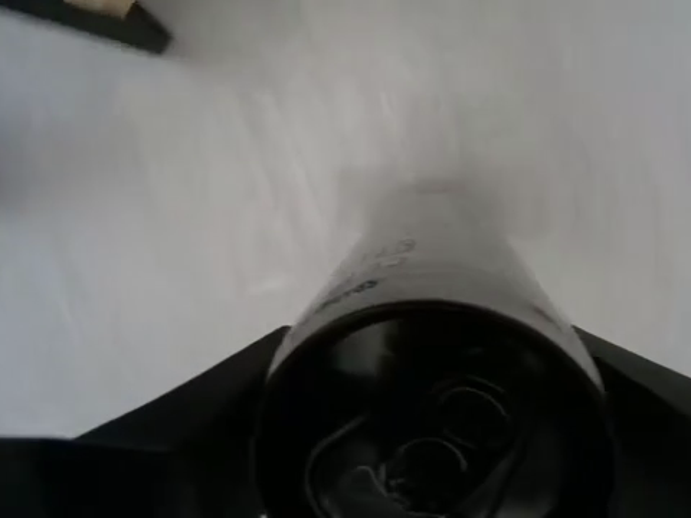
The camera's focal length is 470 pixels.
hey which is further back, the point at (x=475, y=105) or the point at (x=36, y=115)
The point at (x=36, y=115)

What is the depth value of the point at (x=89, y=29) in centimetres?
16.7 centimeters

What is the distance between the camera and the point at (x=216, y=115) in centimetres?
21.7 centimeters

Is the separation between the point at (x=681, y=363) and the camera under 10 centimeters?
No

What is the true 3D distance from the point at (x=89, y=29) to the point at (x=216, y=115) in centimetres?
6.0 centimeters

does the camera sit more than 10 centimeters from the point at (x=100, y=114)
Yes

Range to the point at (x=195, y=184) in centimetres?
22.7 centimeters

